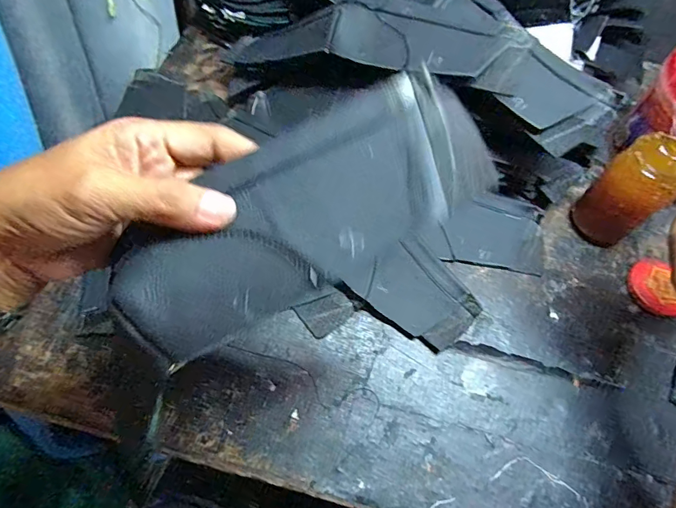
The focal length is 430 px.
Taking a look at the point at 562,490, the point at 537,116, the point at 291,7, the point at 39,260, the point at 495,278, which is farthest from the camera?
the point at 291,7

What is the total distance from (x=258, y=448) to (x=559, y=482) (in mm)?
244

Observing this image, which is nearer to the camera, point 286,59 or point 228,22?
point 286,59

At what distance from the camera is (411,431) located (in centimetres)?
36.0

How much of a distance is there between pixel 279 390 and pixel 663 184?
0.380 meters

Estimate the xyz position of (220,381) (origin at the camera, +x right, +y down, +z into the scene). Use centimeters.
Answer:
(-10.0, 10.8, 36.5)

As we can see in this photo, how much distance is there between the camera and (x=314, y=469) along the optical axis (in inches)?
13.38

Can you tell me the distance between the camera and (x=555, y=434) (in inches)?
14.35

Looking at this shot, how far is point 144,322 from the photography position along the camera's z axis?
192 millimetres

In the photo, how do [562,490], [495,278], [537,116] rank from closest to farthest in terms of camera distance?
[562,490], [537,116], [495,278]

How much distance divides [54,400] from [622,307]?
0.525 meters

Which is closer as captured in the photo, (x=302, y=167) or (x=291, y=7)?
(x=302, y=167)

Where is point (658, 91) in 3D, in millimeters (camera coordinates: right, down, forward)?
(314, -159, 419)

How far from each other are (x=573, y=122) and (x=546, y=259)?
0.139 meters

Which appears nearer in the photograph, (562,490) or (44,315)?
(562,490)

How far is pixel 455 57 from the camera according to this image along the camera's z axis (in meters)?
0.363

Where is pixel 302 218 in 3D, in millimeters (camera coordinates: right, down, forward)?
(-16, -16, 199)

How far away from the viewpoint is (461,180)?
0.206m

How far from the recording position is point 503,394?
14.89 inches

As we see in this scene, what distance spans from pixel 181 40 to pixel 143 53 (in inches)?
2.28

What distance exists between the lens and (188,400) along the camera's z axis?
1.166ft

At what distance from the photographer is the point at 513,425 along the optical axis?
0.367 m

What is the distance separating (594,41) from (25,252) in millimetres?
539
